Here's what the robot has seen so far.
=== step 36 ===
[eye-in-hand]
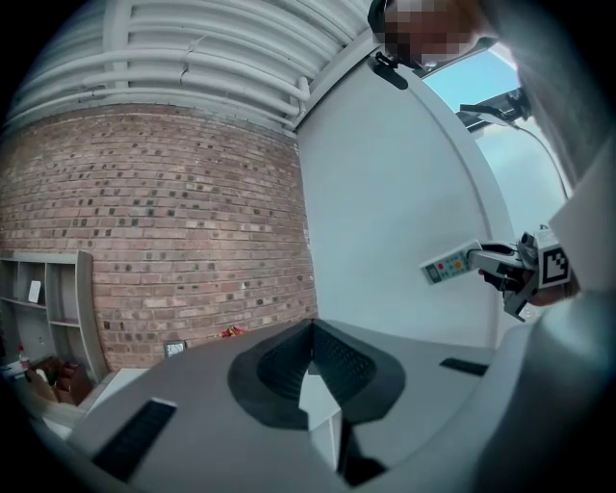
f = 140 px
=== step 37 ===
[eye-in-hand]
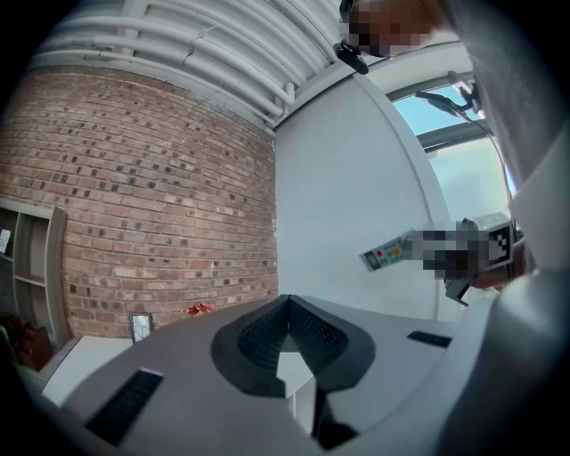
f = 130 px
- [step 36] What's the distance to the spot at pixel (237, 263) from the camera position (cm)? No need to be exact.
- Seen from the camera, the spot at pixel (237, 263) lies at a depth of 81 centimeters.
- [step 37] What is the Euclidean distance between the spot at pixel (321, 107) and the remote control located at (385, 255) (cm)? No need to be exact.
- Measured point to point, the spot at pixel (321, 107) and the remote control located at (385, 255) are 148 centimeters apart.
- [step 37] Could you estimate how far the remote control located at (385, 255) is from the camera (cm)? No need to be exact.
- The remote control located at (385, 255) is at a depth of 24 centimeters.
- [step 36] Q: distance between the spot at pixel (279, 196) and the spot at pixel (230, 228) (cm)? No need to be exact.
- The spot at pixel (279, 196) and the spot at pixel (230, 228) are 46 centimeters apart.
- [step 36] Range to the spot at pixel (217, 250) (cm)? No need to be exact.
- Along the camera's viewing axis, the spot at pixel (217, 250) is 76 centimeters out.
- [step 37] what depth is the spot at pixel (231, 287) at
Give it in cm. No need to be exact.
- The z-distance from the camera to the spot at pixel (231, 287) is 81 centimeters.
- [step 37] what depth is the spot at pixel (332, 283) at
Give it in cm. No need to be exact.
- In camera coordinates, the spot at pixel (332, 283) has a depth of 78 centimeters.
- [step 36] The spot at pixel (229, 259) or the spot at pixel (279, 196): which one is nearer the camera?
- Weighing the spot at pixel (229, 259) against the spot at pixel (279, 196) for camera distance, the nearer is the spot at pixel (229, 259).
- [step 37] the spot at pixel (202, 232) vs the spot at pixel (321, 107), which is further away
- Of the spot at pixel (202, 232) and the spot at pixel (321, 107), the more distant from the viewpoint is the spot at pixel (321, 107).
